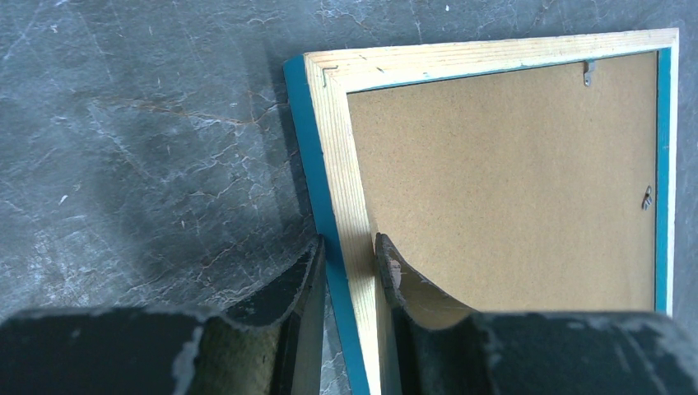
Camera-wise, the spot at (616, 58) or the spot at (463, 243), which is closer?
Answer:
The spot at (463, 243).
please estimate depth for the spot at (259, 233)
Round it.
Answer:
0.14 metres.
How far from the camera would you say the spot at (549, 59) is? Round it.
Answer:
0.20 metres.
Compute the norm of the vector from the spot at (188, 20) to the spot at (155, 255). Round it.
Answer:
0.08 metres.
